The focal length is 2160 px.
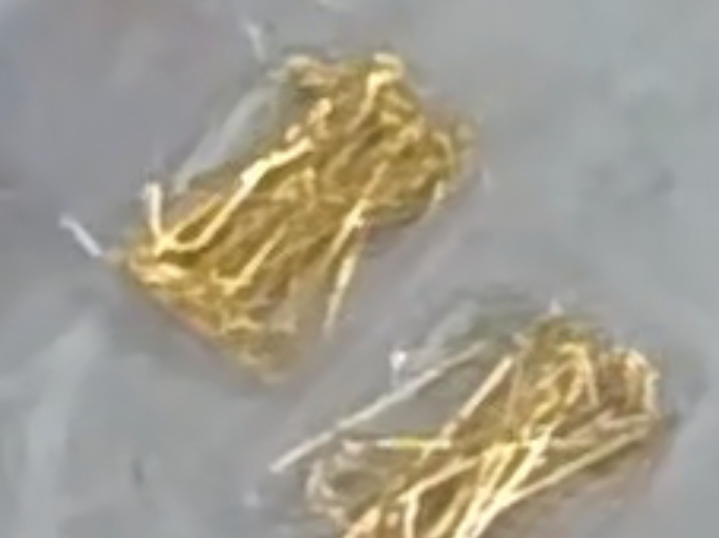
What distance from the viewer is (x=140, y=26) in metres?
0.47

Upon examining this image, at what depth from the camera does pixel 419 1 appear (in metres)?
0.47

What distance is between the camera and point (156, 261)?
43.3cm

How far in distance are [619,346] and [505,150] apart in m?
0.05

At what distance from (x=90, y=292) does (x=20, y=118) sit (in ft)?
0.15

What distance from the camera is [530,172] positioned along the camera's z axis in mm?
448

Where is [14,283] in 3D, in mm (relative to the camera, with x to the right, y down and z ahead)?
(-70, 3, 451)

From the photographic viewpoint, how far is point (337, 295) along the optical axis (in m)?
0.44

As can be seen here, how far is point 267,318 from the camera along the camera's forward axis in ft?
1.42

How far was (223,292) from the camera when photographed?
0.43 meters

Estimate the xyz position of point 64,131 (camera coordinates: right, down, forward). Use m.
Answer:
(-0.062, -0.029, 0.465)

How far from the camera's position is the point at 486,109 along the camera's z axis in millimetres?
453

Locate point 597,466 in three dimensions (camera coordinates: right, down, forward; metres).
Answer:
(0.046, 0.038, 0.418)

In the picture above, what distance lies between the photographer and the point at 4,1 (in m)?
0.48
